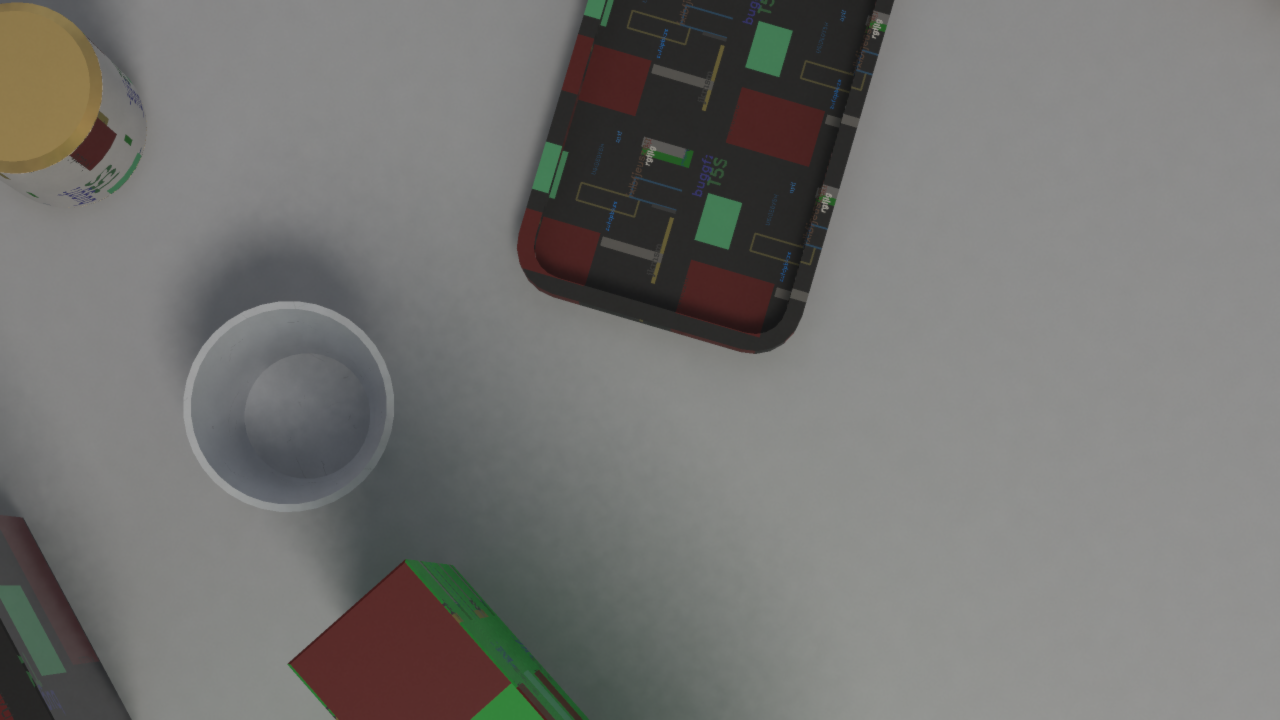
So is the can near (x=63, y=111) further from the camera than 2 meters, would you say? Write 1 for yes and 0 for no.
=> 0
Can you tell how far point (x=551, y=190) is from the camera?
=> Around 1.37 meters.
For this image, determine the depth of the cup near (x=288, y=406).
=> Around 1.36 meters.
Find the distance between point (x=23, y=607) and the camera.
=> Around 1.25 meters.
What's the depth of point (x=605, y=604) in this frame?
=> Around 1.36 meters.
